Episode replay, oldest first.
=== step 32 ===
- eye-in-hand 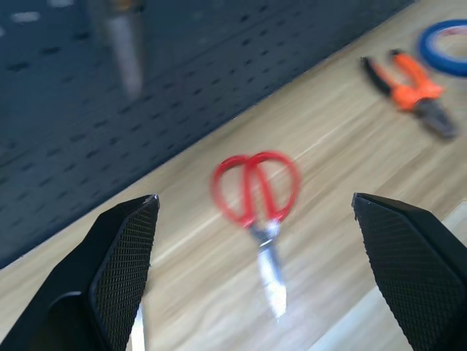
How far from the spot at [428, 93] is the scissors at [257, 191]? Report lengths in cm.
23.2
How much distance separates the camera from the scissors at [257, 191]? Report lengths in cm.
31.3
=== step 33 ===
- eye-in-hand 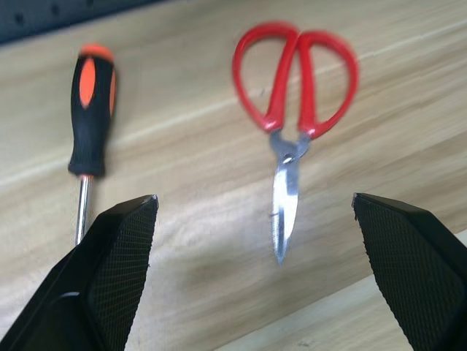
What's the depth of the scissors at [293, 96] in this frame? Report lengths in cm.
20.3
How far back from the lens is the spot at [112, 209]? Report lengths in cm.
8.3
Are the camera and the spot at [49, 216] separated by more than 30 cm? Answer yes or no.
no
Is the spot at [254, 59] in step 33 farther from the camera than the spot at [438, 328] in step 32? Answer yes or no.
yes
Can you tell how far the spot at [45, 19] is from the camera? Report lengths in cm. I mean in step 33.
21.0
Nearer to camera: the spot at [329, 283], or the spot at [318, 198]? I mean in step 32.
spot at [329, 283]
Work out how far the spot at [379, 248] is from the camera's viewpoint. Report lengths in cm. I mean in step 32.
8.7
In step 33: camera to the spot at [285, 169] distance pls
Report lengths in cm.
18.5
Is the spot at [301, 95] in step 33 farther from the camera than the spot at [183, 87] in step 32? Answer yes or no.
no
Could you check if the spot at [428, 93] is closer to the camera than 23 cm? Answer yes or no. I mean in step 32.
no
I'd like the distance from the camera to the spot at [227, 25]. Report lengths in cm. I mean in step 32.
28.6
